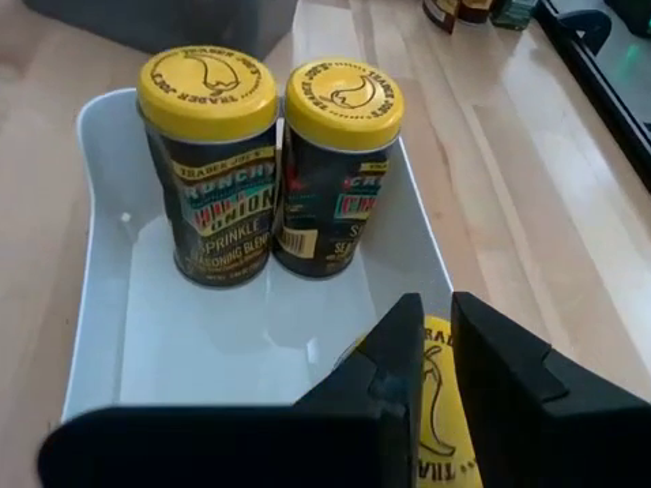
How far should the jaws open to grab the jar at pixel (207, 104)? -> about 4.6 centimetres
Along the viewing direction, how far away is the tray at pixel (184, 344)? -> about 21.4 centimetres
